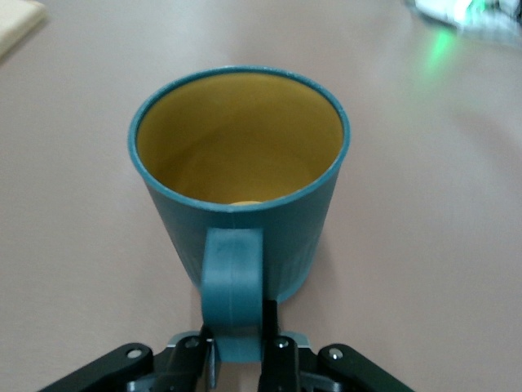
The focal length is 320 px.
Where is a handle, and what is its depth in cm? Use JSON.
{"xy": [232, 260], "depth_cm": 9.8}
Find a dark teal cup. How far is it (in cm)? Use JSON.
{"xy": [238, 149], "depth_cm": 16.5}
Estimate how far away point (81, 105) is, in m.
0.294
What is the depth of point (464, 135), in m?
0.369
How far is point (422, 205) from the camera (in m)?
0.273
